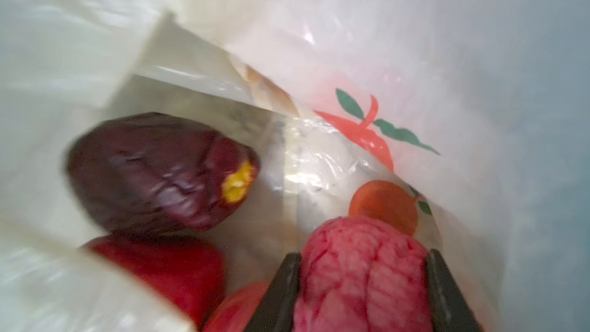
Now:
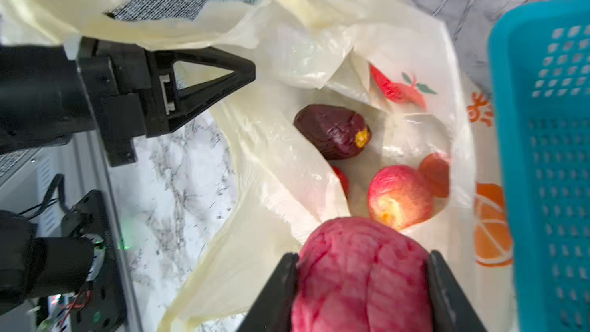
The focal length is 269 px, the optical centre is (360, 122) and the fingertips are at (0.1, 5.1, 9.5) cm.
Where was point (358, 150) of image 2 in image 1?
[231, 208]
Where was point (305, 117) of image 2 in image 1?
[87, 164]
